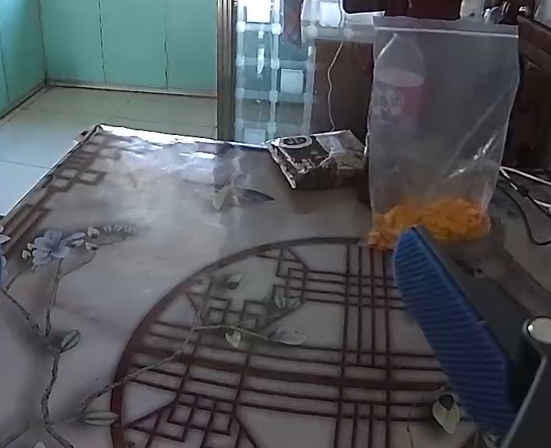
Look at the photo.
what is distance of point 512,78 to the camera
A. 86.5 in
B. 20.1 in
C. 41.6 in
Answer: B. 20.1 in
Depth estimate for point 1,45, please.
A. 48.7 in
B. 86.3 in
Answer: B. 86.3 in
Determine whether the patterned tablecloth at 203,387 is positioned at a distance of less than 30 in from the camera.
A. No
B. Yes
Answer: B. Yes
Taking depth into account, what's the distance between point 296,260 and the patterned tablecloth at 203,387?
A. 7.8 in
B. 11.3 in
Answer: A. 7.8 in
What's the distance from my viewpoint to the dark snack packet at 320,158?
A. 65.4 in
B. 26.8 in
C. 41.9 in
D. 17.1 in
Answer: B. 26.8 in
